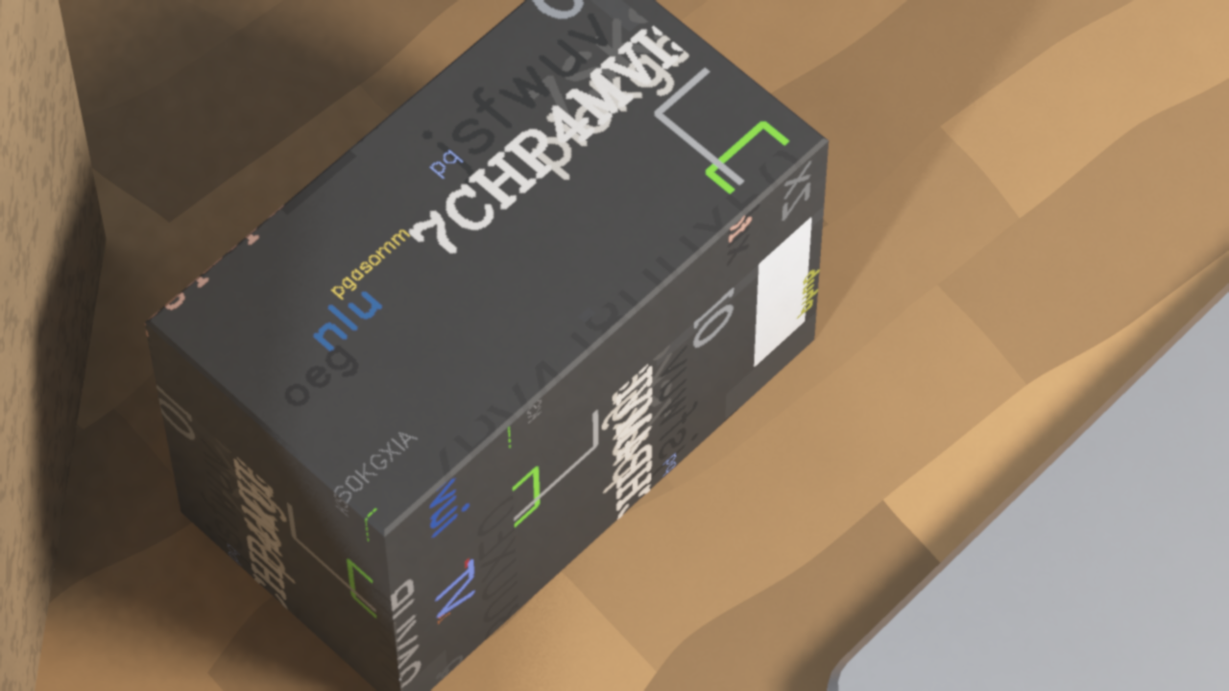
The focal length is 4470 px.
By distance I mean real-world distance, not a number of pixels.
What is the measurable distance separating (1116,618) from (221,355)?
0.615 ft

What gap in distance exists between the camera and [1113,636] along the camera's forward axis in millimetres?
885

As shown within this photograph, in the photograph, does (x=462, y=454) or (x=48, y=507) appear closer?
(x=462, y=454)

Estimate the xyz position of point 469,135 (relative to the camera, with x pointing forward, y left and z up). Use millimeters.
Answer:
(863, 28, 41)

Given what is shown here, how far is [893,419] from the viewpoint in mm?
923

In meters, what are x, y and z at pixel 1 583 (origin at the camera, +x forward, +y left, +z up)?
(0.847, 0.116, -0.045)

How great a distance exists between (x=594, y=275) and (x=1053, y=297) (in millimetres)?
131

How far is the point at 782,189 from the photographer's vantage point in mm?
861

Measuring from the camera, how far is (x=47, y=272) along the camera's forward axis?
2.871ft

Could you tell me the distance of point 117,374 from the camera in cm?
92.9

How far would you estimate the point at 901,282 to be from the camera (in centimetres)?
93.9

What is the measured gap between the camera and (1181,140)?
0.956m

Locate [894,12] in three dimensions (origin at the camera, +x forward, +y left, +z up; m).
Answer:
(0.973, -0.061, 0.072)

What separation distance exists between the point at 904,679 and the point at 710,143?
0.113 m

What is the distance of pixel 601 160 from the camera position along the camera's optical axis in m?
0.860

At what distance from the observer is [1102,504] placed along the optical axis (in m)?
0.900

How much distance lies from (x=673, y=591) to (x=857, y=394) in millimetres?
60

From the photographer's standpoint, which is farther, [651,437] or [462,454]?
[651,437]

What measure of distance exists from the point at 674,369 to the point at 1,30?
0.155 m

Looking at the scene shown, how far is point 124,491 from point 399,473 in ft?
0.353
